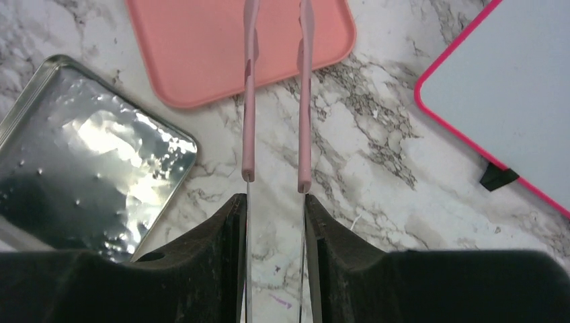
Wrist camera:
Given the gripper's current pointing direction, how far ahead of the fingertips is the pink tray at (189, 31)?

approximately 8.8 inches

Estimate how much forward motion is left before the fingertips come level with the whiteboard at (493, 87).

approximately 5.3 inches

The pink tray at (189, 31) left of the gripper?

yes

